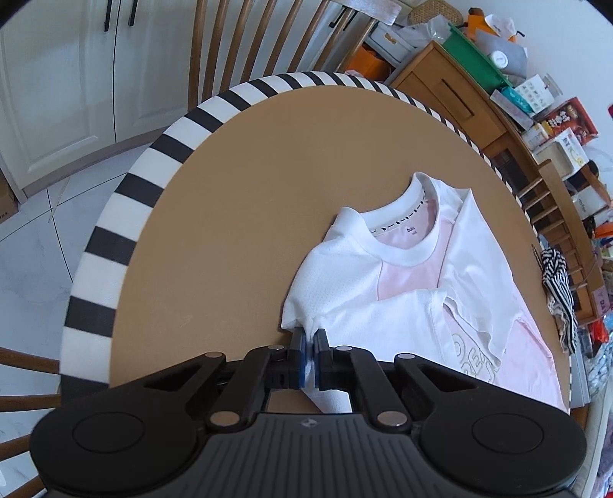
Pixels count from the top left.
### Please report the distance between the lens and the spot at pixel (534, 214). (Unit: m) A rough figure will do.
Depth: 0.75 m.

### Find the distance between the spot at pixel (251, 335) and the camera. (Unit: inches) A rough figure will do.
Looks like 7 in.

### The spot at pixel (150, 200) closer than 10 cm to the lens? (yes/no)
no

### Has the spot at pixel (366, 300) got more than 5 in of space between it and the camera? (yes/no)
yes

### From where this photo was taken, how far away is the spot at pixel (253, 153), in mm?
It's 227 mm away.

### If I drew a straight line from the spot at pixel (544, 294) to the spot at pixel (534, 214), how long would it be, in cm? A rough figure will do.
Just about 45 cm.

